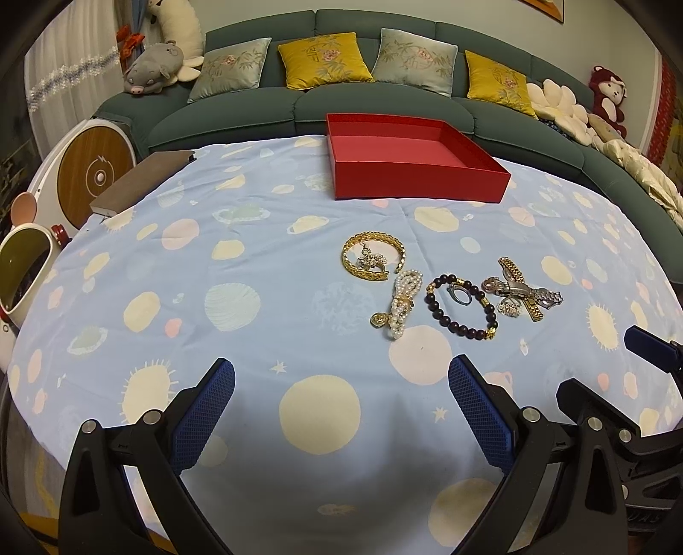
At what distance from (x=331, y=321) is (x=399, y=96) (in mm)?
1041

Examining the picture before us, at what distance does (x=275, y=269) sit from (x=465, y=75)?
156.1 centimetres

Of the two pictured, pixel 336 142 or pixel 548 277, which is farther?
pixel 336 142

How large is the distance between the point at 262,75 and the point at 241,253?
4.506 ft

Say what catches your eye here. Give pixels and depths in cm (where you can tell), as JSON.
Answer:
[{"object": "white round appliance", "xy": [94, 170]}, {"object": "empty red box", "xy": [420, 170], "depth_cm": 27.9}, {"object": "blue planet-print cloth", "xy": [255, 277], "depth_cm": 22.5}, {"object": "pearl bracelet", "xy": [401, 310]}, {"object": "gold bangle", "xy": [373, 256]}, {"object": "brown board", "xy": [141, 179], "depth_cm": 35.7}]

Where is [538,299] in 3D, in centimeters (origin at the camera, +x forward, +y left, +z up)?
(21.0, -19.3, -1.3)

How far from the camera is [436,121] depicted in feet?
1.402

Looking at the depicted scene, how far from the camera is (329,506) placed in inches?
4.52

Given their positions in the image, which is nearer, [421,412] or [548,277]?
[421,412]

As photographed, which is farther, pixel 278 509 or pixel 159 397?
pixel 159 397

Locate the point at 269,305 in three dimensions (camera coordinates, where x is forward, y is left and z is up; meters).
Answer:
(0.206, 0.059, -0.015)

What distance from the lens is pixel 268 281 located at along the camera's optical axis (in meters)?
0.222

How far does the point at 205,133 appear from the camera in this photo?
82.9 cm

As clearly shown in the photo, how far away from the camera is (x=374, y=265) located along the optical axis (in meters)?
0.236

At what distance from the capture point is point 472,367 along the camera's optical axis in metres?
0.095

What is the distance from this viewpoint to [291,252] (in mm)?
246

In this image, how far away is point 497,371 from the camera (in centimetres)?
16.9

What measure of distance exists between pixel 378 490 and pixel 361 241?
213 millimetres
